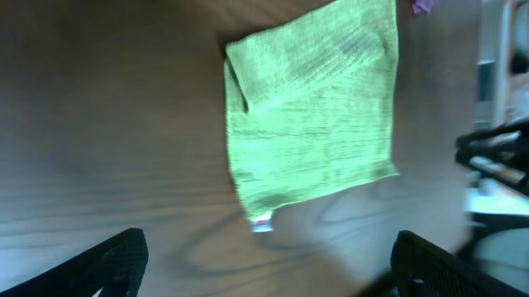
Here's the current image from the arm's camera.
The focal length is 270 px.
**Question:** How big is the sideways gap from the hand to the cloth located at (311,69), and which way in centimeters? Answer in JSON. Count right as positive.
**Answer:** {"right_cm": 5.5}

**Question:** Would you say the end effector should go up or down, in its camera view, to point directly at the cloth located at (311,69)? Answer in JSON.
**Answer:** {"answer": "up"}

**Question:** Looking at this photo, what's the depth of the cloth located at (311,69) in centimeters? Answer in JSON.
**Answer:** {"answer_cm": 33.0}

